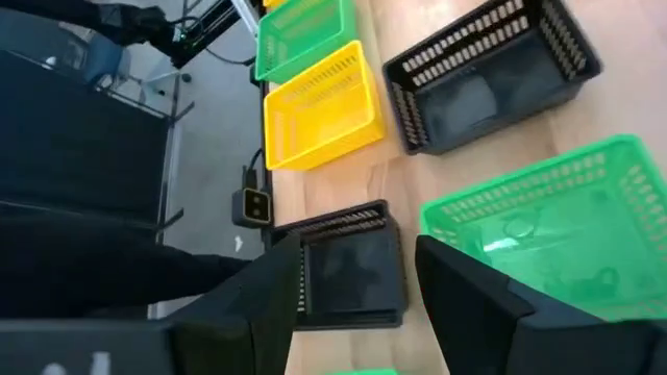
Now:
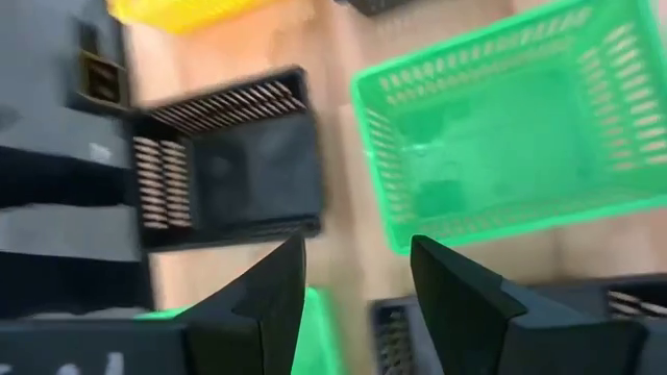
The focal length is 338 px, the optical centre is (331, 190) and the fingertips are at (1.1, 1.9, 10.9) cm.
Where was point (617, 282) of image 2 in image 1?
out of view
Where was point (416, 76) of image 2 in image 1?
[473, 203]
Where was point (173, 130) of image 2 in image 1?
[298, 239]
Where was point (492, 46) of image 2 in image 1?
[537, 178]
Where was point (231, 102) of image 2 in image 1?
[338, 222]
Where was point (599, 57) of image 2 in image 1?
[630, 185]
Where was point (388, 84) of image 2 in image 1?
[450, 210]
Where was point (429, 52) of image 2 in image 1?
[481, 187]
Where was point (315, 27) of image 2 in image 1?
[398, 163]
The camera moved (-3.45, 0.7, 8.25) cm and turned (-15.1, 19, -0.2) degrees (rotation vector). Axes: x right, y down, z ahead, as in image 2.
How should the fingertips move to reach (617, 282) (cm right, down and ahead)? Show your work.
In image 1: out of view, so can't triangulate
Depth by eye ≈ 18.5 cm
Right of the camera ≈ 15.9 cm
Down from the camera ≈ 5.2 cm
Offset = (right, down, depth) - fingertips = (15.9, 5.2, 18.5) - (1.1, 1.9, 10.9) = (14.8, 3.3, 7.6) cm
Between the fingers? no
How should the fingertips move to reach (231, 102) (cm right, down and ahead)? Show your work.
In image 1: (338, 222)
Lens distortion: small
With the camera's turn undone = (338, 222) rotated by (15.1, -19, 0.2) degrees = (221, 131)
Shift in y = 131 - 102 = 29 px
Pixels from centre = 131 - 190 = -59 px
Depth = (focal length * move down - pixels from centre * move ahead) / shift = (338 * 0.7 - (-59) * 8.25) / 29 = (236.6 - (-486.75)) / 29 = 723.35 / 29 = 24.9 cm
Right of the camera = (x - centre x) * depth / focal length = (231 - 331) * 24.9 / 338 = -7.4 cm
Down from the camera = (y - centre y) * depth / focal length = (102 - 190) * 24.9 / 338 = -6.5 cm
Offset = (right, down, depth) - fingertips = (-7.4, -6.5, 24.9) - (1.1, 1.9, 10.9) = (-8.5, -8.4, 14.0) cm
Between the fingers? no
